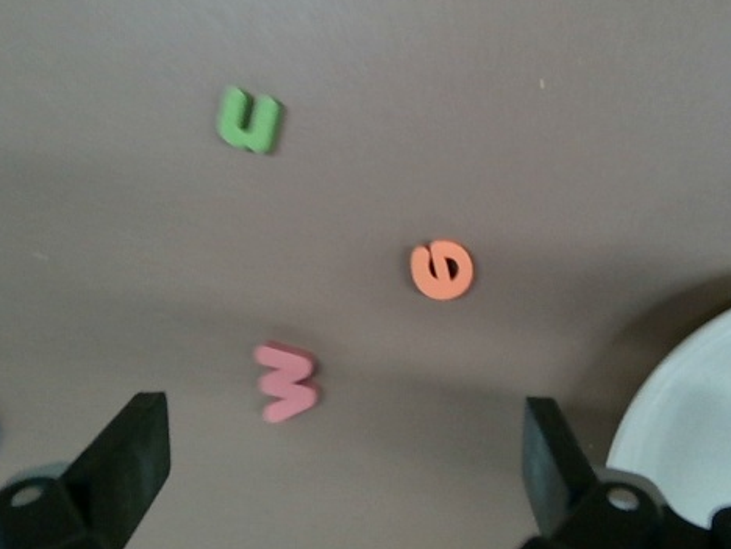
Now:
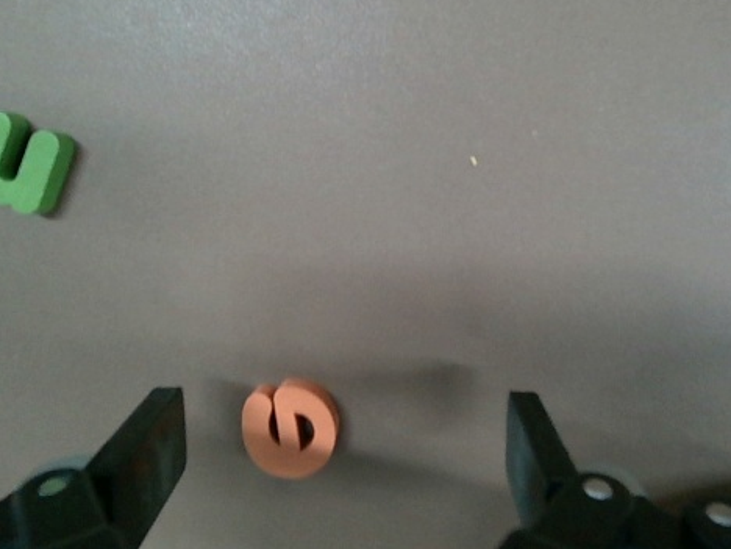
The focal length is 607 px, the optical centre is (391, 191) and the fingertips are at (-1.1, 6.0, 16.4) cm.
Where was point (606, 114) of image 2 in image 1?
[627, 44]
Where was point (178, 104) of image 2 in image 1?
[346, 72]
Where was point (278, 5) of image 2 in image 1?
out of view
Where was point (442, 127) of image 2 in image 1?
[519, 64]
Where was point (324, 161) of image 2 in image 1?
[444, 97]
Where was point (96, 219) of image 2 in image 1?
[301, 155]
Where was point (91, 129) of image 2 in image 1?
[293, 96]
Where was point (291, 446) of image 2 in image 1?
[444, 277]
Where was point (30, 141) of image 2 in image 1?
[255, 105]
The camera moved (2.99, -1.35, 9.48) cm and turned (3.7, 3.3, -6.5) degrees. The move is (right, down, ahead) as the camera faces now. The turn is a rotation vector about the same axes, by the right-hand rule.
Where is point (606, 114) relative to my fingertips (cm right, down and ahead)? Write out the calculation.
In image 1: (627, 44)
Lens distortion: small
Corrected for the turn = (627, 44) rotated by (-3.7, -3.3, 6.5) degrees = (597, 112)
Shift in x = 597 - 606 = -9 px, too small to triangulate
Depth ≈ 16.4 cm
Right of the camera = (x - centre x) · depth / focal length = (606 - 391) · 16.4 / 607 = 5.8 cm
Down from the camera = (y - centre y) · depth / focal length = (114 - 191) · 16.4 / 607 = -2.1 cm
From the fingertips = (right, down, depth) - fingertips = (5.8, -2.1, 16.4) - (-1.1, 6.0, 16.4) = (6.9, -8.1, 0.0) cm
Between the fingers? no
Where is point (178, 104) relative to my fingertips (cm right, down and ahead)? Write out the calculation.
In image 1: (346, 72)
Lens distortion: small
Corrected for the turn = (346, 72) rotated by (-3.7, -3.3, 6.5) degrees = (323, 105)
Shift in x = 323 - 178 = 145 px
Pixels from centre = 323 - 391 = -68 px
Depth = (focal length · move right - pixels from centre · move ahead) / shift = (607 · 2.99 - (-68) · 9.48) / 145 = (1814.93 - (-644.64)) / 145 = 2459.57 / 145 = 17.0 cm
Right of the camera = (x - centre x) · depth / focal length = (178 - 391) · 17.0 / 607 = -6.0 cm
Down from the camera = (y - centre y) · depth / focal length = (104 - 191) · 17.0 / 607 = -2.4 cm
From the fingertips = (right, down, depth) - fingertips = (-6.0, -2.4, 17.0) - (-1.1, 6.0, 16.4) = (-4.9, -8.4, 0.6) cm
Between the fingers? no
